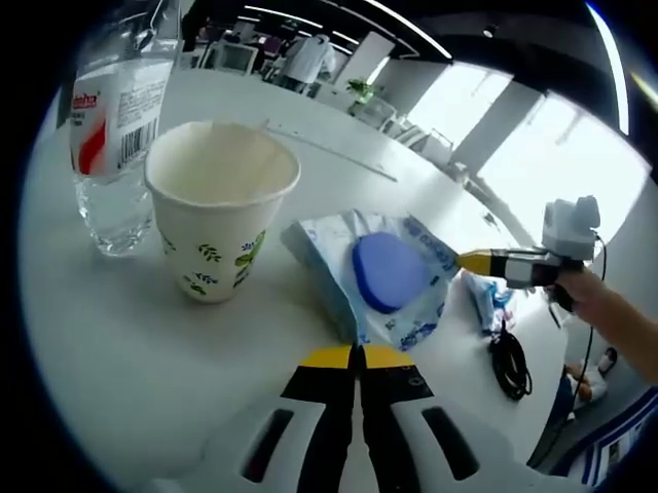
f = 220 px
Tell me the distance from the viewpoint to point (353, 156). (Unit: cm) 40.8 cm
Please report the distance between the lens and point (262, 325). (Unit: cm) 11.8 cm
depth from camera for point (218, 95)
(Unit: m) 0.328 m
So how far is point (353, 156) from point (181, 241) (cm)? 40.1 cm
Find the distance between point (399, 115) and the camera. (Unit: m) 2.952 m
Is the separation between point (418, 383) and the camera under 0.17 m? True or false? true
